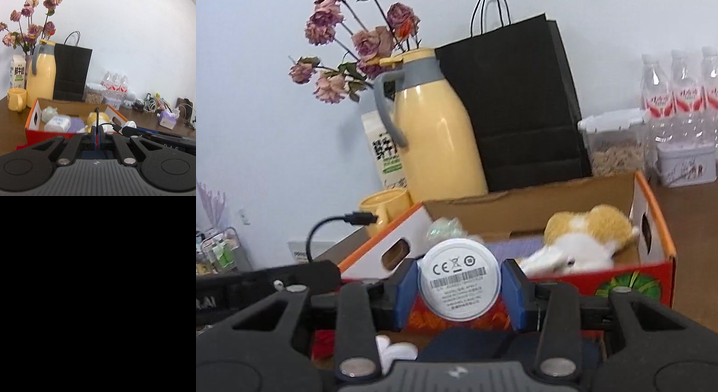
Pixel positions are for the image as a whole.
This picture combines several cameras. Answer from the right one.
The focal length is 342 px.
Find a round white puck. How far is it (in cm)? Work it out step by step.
Pixel: (460, 279)
Edge pixels: (455, 238), (464, 321)
Span in pixels = sqrt((464 - 455)^2 + (321 - 238)^2) = 83 px
Physical span: about 3.4 cm
Depth = focal length * physical span / span in pixels = 342 * 3.4 / 83 = 14.0 cm
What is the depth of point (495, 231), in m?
0.50
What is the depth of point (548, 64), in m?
0.55
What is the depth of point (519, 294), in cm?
9.9
